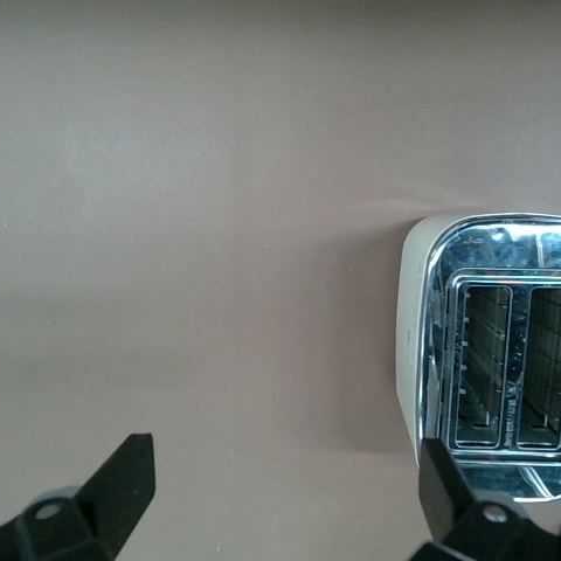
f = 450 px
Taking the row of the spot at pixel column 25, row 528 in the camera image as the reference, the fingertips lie above it.
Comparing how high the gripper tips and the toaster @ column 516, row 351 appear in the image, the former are lower.
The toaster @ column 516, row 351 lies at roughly 364 mm from the camera.
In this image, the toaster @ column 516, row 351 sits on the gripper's right.
